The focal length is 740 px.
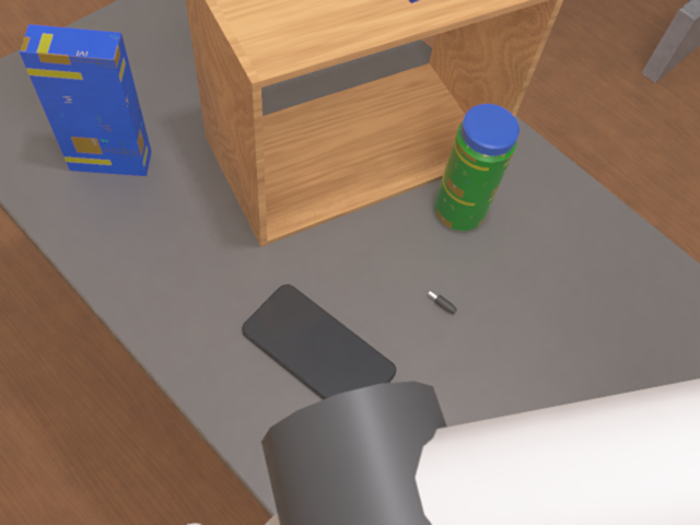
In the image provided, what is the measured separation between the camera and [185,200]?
818mm

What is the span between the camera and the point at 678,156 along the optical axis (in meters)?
1.747

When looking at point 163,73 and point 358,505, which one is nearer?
point 358,505

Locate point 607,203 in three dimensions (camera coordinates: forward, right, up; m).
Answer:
(0.862, 0.305, 0.069)

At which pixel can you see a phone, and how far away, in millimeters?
(315, 345), 738 millimeters

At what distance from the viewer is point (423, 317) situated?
771 millimetres

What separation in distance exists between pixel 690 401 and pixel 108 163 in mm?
692

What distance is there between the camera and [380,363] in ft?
2.405

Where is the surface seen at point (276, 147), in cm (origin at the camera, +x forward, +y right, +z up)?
(85.4, -8.5, 13.3)

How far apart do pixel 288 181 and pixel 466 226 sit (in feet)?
0.677

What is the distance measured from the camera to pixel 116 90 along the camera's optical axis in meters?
0.708

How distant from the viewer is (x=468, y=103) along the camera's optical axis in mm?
884

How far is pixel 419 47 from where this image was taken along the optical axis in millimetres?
961

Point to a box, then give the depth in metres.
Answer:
(89,97), 0.719 metres

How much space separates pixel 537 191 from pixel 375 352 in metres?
0.290

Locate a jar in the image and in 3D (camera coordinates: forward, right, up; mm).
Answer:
[476,166], at (719, 124, 94)

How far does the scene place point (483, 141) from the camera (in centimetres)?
69.5

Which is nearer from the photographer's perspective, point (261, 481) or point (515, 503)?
point (515, 503)

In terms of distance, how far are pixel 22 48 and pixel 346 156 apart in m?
0.349
